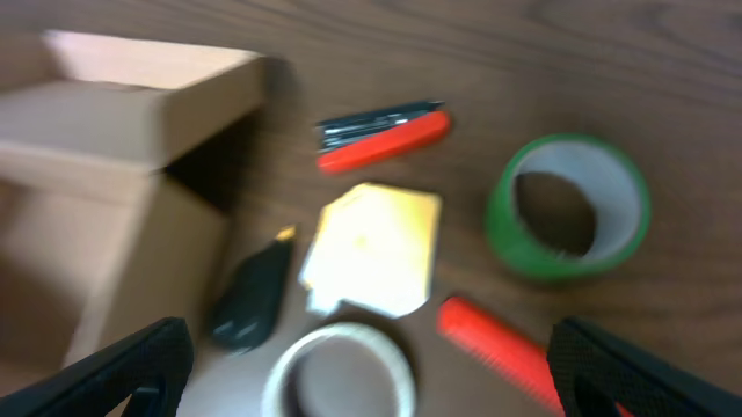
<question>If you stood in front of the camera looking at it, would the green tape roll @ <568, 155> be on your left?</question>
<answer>yes</answer>
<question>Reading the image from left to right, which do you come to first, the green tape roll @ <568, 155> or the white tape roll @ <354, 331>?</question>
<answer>the white tape roll</answer>
